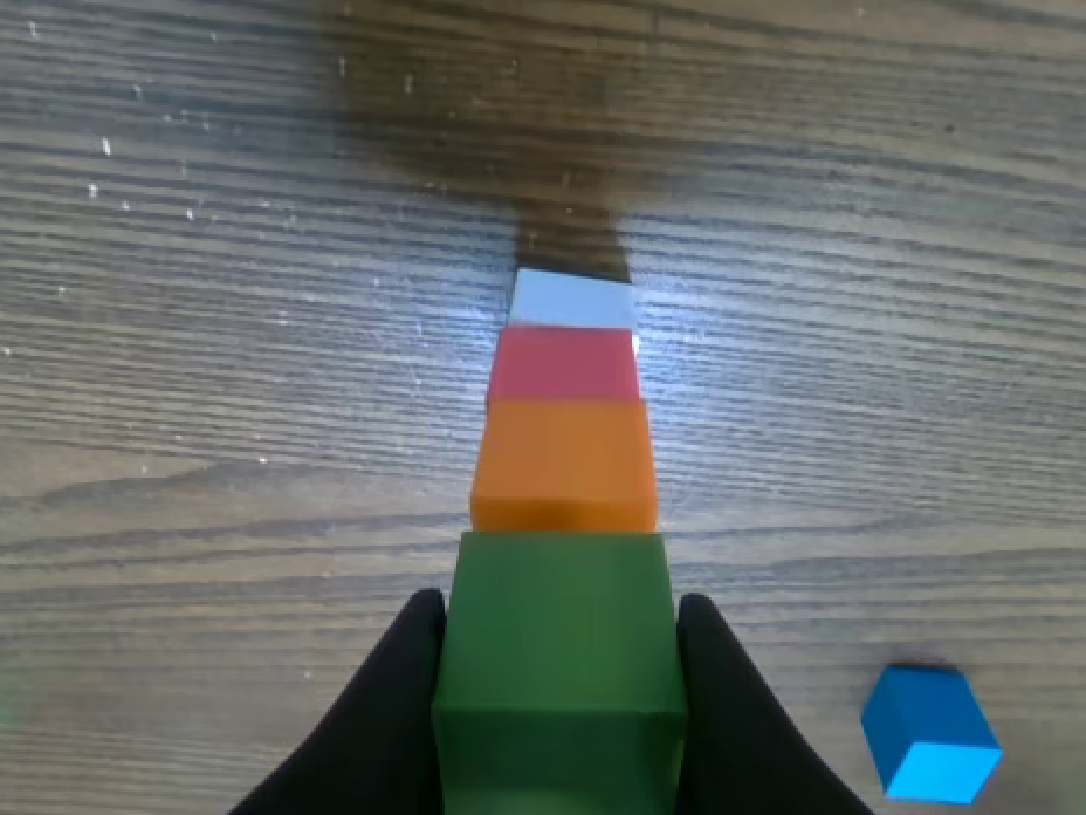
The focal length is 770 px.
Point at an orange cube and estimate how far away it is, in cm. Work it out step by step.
Location: (567, 450)
Opposite edges: (478, 467), (651, 467)
Size in the image = 651 − 478 = 173 px
Real size ≈ 2.5 cm
Depth = focal length × real size ÷ size in the image = 770 × 2.5 ÷ 173 = 11.1 cm
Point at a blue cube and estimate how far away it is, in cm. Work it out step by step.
Location: (937, 752)
Opposite edges: (863, 730), (996, 741)
Size in the image = √((996 − 863)² + (741 − 730)²) = 133 px
Real size ≈ 3.6 cm
Depth = focal length × real size ÷ size in the image = 770 × 3.6 ÷ 133 = 20.8 cm
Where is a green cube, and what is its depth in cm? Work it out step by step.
Location: (562, 682)
Opposite edges: (441, 673), (679, 673)
Size in the image = 679 − 441 = 238 px
Real size ≈ 2.4 cm
Depth = focal length × real size ÷ size in the image = 770 × 2.4 ÷ 238 = 7.8 cm
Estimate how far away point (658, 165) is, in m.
0.16
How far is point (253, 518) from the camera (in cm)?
20.7
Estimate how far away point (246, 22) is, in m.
0.14
